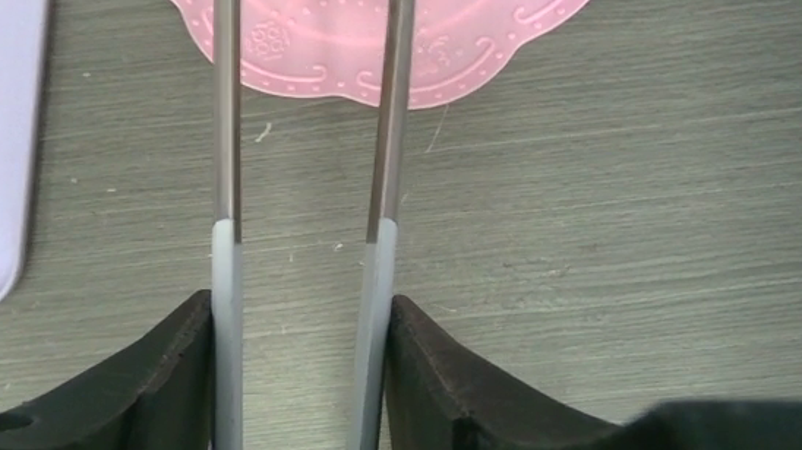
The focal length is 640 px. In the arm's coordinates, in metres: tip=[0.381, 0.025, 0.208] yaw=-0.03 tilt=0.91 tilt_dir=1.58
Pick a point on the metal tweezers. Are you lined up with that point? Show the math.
Metal tweezers: pixel (226, 328)
Where the gripper would land if lowered vertically: (321, 276)
Error right in the picture ≈ -0.015 m
Error up in the picture ≈ -0.003 m
Picture right, in the arm's axes = (cos(yaw), sin(yaw)) = (cos(-0.03), sin(-0.03)) = (1.000, -0.030)
Picture up, in the arm's axes = (-sin(yaw), cos(yaw)) = (0.030, 1.000)
Move = error right × picture right + error up × picture up = -0.015 × (1.000, -0.030) + (-0.003) × (0.030, 1.000) = (-0.015, -0.003) m
New position = tip + move = (0.381, 0.025) + (-0.015, -0.003) = (0.366, 0.022) m
Length of the move = √((-0.015)² + (-0.003)²) = 0.015 m
Lined up (within 0.02 m)? 0.015 < 0.02, so yes
